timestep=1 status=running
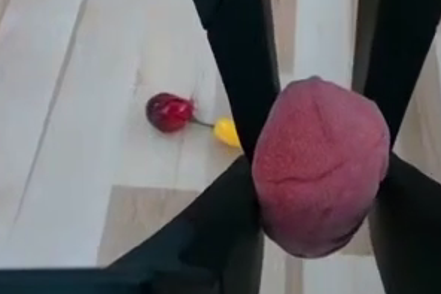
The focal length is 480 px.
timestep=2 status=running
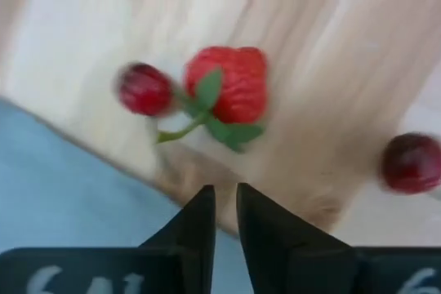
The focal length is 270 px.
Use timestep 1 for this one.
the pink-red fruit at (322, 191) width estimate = 24 millimeters.
